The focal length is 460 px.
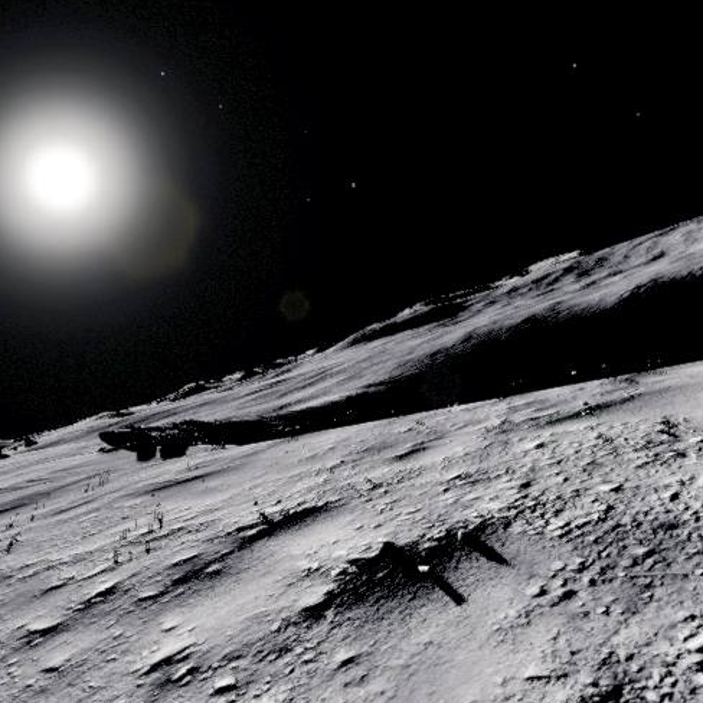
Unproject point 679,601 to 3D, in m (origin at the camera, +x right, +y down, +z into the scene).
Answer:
(0.71, 0.54, 1.00)

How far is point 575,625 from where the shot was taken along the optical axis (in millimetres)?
1026

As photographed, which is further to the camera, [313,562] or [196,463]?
[196,463]

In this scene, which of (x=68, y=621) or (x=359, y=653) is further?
(x=68, y=621)

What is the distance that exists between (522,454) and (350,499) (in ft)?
3.18

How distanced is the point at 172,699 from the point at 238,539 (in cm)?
111

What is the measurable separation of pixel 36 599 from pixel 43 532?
2.41 m

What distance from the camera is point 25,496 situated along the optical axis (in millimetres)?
7838

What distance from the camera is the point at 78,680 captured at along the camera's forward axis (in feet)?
4.77

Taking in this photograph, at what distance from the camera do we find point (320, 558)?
178 cm

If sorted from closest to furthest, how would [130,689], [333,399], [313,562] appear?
[130,689] → [313,562] → [333,399]

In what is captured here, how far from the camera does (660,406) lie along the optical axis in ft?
9.18

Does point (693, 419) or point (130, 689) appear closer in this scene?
point (130, 689)

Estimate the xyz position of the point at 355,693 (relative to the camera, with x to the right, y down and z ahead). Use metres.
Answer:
(0.01, 0.76, 1.04)

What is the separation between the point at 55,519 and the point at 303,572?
4.33 metres

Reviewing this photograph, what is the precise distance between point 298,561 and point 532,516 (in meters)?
0.89

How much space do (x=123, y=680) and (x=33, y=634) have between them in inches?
33.1

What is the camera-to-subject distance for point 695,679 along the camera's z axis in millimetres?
814

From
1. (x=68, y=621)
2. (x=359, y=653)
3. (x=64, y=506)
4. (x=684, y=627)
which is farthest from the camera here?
(x=64, y=506)

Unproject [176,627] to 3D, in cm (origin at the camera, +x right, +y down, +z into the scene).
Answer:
(-59, 94, 159)

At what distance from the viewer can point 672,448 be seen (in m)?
1.92

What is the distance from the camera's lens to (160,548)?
2588mm

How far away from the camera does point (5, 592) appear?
2605mm
